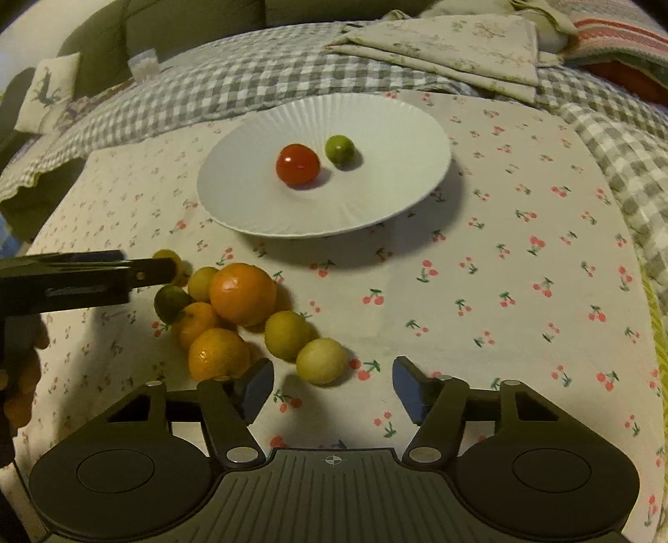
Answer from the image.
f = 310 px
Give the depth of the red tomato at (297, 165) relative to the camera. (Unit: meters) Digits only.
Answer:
0.244
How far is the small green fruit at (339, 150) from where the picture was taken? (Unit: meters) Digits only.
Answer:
0.255
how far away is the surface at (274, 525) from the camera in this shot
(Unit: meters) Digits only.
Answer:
0.039
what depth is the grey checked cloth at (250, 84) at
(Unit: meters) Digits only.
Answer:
0.367
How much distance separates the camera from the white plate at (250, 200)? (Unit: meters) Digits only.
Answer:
0.238
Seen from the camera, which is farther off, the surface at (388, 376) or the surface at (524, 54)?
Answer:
surface at (524, 54)
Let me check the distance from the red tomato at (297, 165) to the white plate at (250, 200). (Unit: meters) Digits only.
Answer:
0.049
